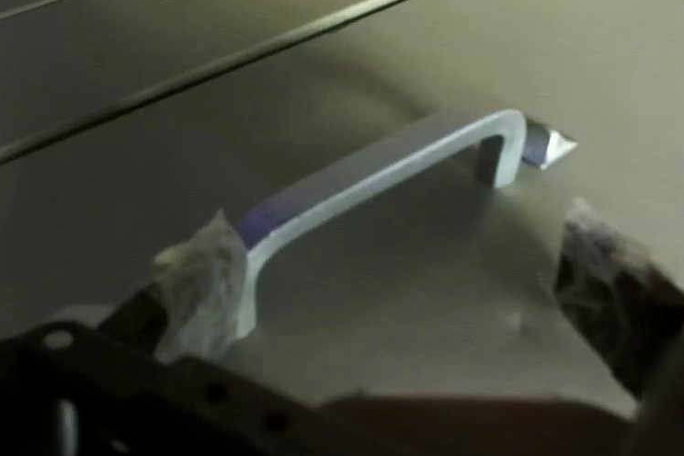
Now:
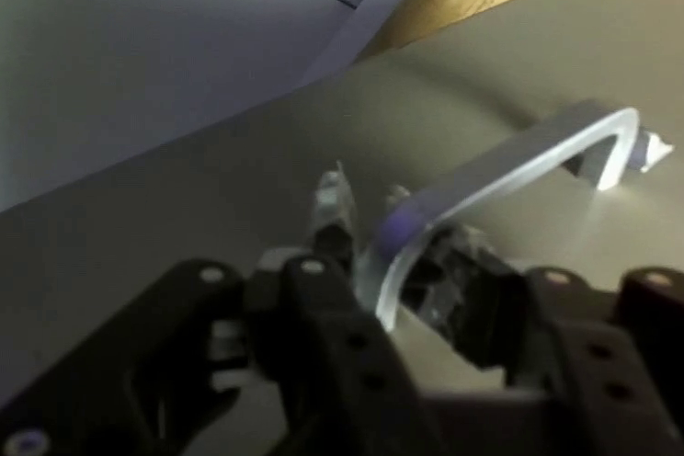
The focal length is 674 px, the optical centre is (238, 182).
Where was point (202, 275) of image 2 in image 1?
on the gripper
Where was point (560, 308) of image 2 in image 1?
on the gripper
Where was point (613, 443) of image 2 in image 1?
on the gripper
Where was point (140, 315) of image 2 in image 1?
on the gripper
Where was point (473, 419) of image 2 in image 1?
on the gripper
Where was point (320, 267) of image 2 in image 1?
on the gripper
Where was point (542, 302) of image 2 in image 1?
on the gripper
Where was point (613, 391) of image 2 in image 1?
on the gripper
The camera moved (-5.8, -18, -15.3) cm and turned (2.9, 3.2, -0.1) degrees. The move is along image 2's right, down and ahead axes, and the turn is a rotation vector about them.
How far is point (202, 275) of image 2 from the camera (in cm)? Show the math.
In image 1: it moves with the camera, so can't triangulate
Depth ≈ 12.1 cm
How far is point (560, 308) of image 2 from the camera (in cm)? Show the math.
In image 1: it moves with the camera, so can't triangulate
Depth ≈ 11.4 cm
